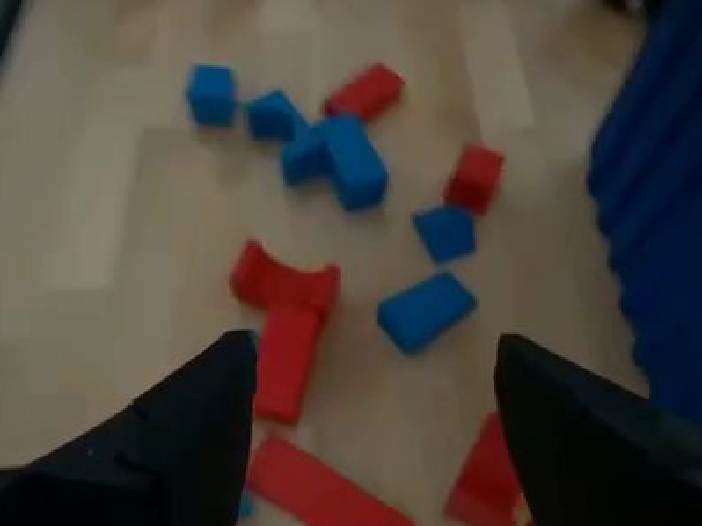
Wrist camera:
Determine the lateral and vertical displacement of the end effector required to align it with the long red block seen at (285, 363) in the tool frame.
Move the gripper 2.6 cm left and 10.5 cm down.

